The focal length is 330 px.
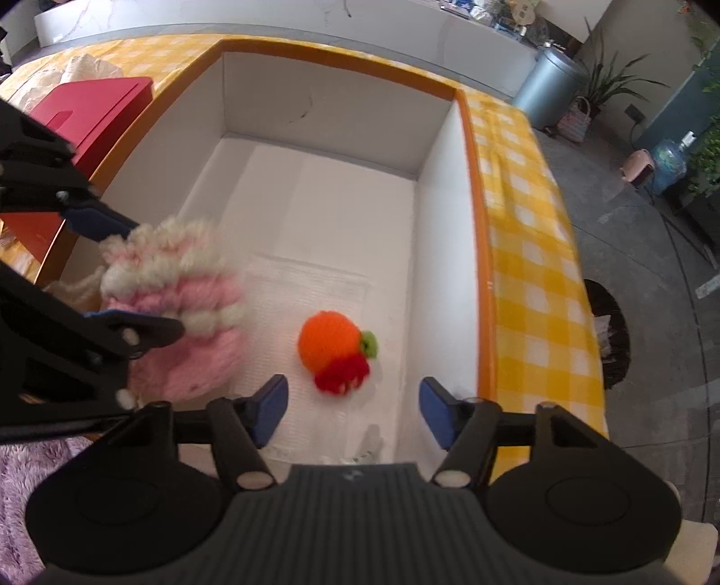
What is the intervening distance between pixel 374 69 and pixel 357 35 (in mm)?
1487

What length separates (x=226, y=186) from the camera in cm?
27.8

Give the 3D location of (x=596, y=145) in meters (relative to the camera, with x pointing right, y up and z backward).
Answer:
(1.439, 0.947, -1.471)

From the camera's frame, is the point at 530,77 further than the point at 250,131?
Yes

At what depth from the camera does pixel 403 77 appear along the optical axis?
23.1 centimetres

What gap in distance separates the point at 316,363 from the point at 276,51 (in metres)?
0.248

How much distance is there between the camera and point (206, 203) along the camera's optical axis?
26.7 cm

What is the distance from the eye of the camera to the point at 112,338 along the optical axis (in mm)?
97

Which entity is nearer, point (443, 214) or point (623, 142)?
point (443, 214)

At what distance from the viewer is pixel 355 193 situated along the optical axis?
1.000 ft

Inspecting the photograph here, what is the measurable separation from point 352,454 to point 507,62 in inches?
70.50

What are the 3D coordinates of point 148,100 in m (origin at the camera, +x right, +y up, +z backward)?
(-0.147, 0.143, -0.172)

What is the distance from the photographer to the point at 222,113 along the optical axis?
271 mm

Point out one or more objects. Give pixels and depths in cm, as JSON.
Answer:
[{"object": "worktop", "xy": [531, 216], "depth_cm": 35.7}, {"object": "open box", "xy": [315, 113], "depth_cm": 27.2}, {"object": "grey bin", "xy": [549, 86], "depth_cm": 110.1}, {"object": "orange crocheted fruit", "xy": [331, 342], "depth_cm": 20.9}]

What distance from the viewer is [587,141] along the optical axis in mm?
1446

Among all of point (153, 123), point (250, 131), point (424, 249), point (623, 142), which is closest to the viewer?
point (153, 123)

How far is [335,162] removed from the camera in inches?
12.41

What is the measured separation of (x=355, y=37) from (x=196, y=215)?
61.41 inches
